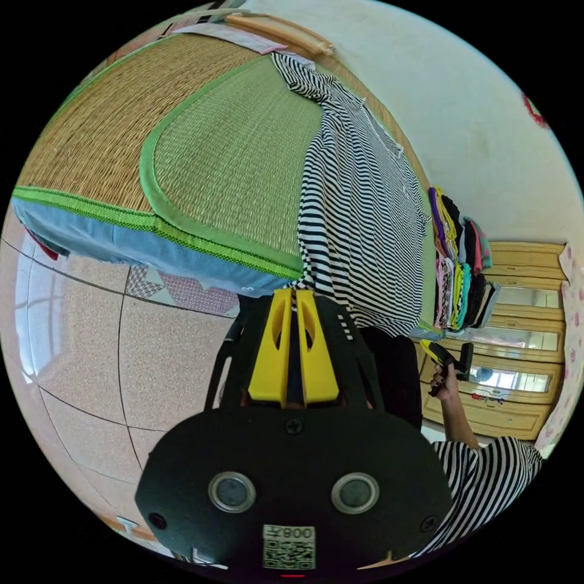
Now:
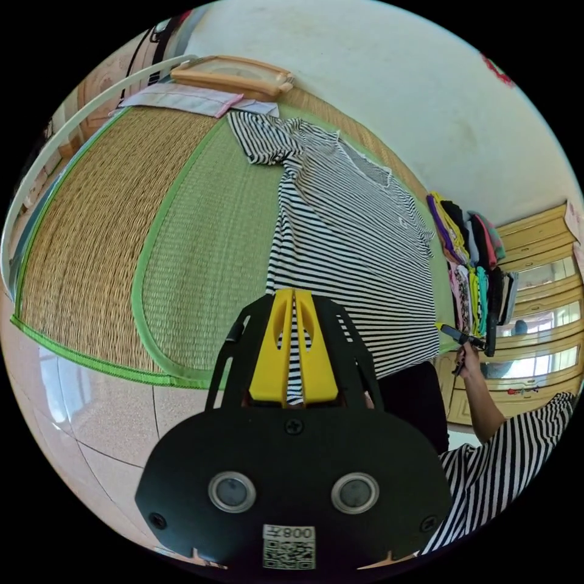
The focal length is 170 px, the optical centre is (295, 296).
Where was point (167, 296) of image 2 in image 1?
[187, 142]
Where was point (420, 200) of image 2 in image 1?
[422, 187]
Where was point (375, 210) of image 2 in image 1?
[384, 169]
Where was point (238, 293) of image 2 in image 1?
[258, 163]
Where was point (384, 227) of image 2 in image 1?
[390, 186]
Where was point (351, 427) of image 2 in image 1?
on the gripper
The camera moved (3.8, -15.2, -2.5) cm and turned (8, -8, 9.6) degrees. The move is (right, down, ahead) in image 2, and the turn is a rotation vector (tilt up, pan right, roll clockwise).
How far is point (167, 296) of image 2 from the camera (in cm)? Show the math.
In image 1: (187, 142)
Lens distortion: too large to triangulate
Depth by eye ~ 20.6 cm
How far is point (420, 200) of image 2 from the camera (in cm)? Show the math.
In image 1: (422, 187)
Lens distortion: too large to triangulate
Depth by eye ~ 85.7 cm
